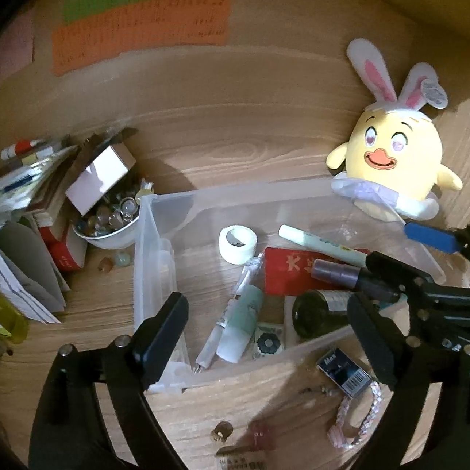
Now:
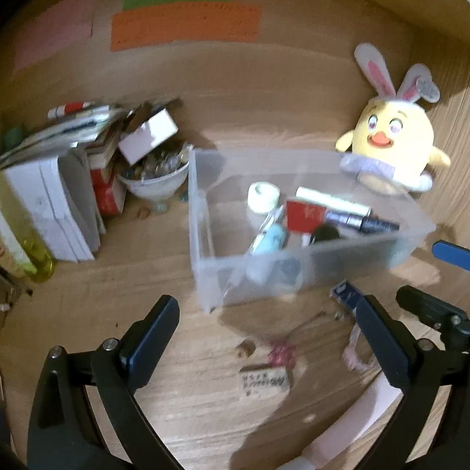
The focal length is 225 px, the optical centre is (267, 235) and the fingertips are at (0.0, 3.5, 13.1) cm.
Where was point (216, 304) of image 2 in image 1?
[188, 384]
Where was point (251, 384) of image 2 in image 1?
[229, 467]
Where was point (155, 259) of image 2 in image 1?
[119, 323]
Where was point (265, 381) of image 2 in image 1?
[243, 465]
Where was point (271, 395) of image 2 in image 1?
out of view
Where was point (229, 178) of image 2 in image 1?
[198, 216]
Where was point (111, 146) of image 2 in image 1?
[56, 198]
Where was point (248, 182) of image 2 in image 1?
[220, 224]
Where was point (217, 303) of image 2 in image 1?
[189, 382]
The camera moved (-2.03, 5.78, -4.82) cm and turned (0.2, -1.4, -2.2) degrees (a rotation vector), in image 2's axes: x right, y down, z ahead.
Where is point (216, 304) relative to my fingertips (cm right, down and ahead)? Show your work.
Same point in image 1: (188, 384)
Lens distortion: too large to triangulate
Depth ≈ 19.0 cm
Right of the camera ≈ -4.5 cm
Down from the camera ≈ 6.2 cm
Offset = (right, down, depth) - fingertips = (-4.5, 6.2, 19.0) - (0.0, 3.5, 13.1) = (-4.5, 2.7, 5.9) cm
If I closed now, would that point be between the fingertips? no
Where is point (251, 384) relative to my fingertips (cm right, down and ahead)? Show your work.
Same point in image 1: (229, 467)
Lens distortion: too large to triangulate
Depth ≈ 14.4 cm
Right of the camera ≈ -1.3 cm
Down from the camera ≈ 11.4 cm
Offset = (right, down, depth) - fingertips = (-1.3, 11.4, 14.4) - (0.0, 3.5, 13.1) = (-1.3, 7.9, 1.3) cm
If I closed now, would that point be between the fingertips? no
